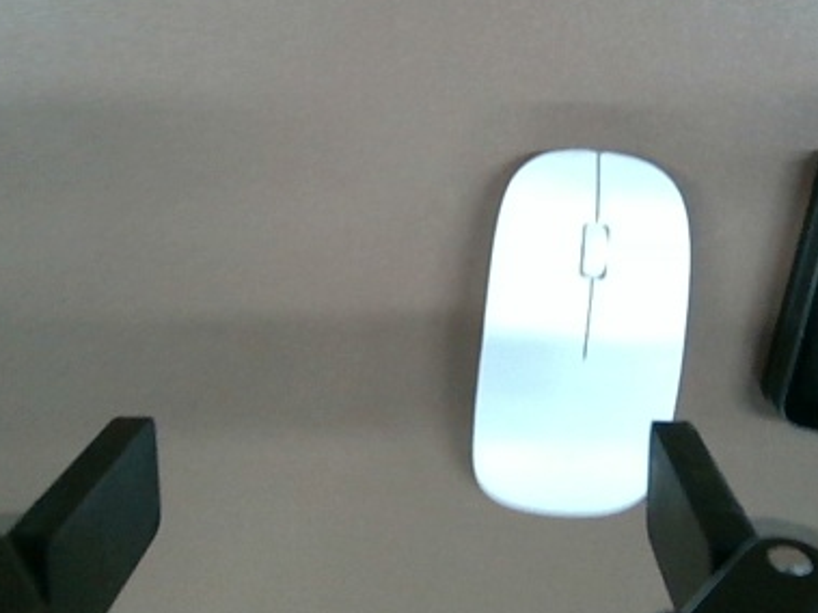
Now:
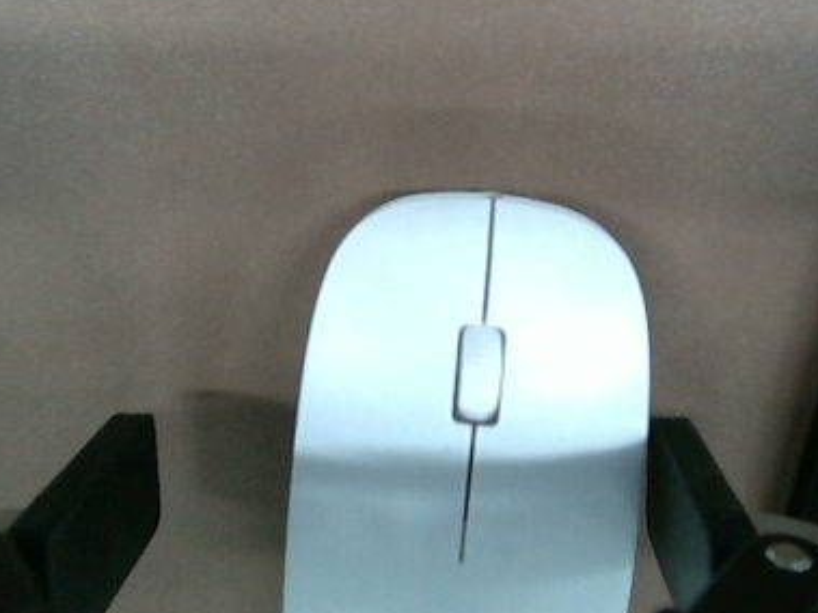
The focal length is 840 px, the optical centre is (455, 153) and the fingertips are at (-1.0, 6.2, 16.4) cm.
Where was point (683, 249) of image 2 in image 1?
[705, 185]
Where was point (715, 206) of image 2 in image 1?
[724, 160]
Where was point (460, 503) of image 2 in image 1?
[583, 326]
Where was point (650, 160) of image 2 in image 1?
[687, 132]
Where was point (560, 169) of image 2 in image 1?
[632, 138]
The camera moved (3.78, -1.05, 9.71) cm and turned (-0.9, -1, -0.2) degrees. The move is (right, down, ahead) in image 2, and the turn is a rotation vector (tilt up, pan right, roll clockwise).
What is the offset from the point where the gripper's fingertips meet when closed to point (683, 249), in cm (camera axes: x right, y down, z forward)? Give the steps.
Match in image 1: (705, 185)
Lens distortion: small
With the camera's turn undone = (705, 185) rotated by (0.9, 1, 0.2) degrees = (721, 173)
Parallax in y = 173 - 249 = -76 px
Pixels from centre = 173 - 153 = 20 px
Depth = (focal length * move down - pixels from centre * move ahead) / parallax = (840 * (-1.05) - 20 * 9.71) / (-76) = (-882 - 194.2) / (-76) = -1076.2 / (-76) = 14.2 cm
Right of the camera = (x - centre x) * depth / focal length = (683 - 455) * 14.2 / 840 = 3.9 cm
Down from the camera = (y - centre y) * depth / focal length = (249 - 153) * 14.2 / 840 = 1.6 cm
Offset = (right, down, depth) - fingertips = (3.9, 1.6, 14.2) - (-1.0, 6.2, 16.4) = (4.9, -4.6, -2.2) cm
If I closed now, would that point be between the fingertips? no
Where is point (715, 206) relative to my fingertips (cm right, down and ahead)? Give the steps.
Match in image 1: (724, 160)
Lens distortion: small
With the camera's turn undone = (724, 160) rotated by (0.9, 1, 0.2) degrees = (740, 148)
Parallax in y = 148 - 206 = -58 px
Pixels from centre = 148 - 153 = -5 px
Depth = (focal length * move down - pixels from centre * move ahead) / parallax = (840 * (-1.05) - (-5) * 9.71) / (-58) = (-882 - (-48.55)) / (-58) = -833.45 / (-58) = 14.4 cm
Right of the camera = (x - centre x) * depth / focal length = (715 - 455) * 14.4 / 840 = 4.5 cm
Down from the camera = (y - centre y) * depth / focal length = (206 - 153) * 14.4 / 840 = 0.9 cm
Offset = (right, down, depth) - fingertips = (4.5, 0.9, 14.4) - (-1.0, 6.2, 16.4) = (5.5, -5.3, -2.0) cm
If I closed now, would that point be between the fingertips? no
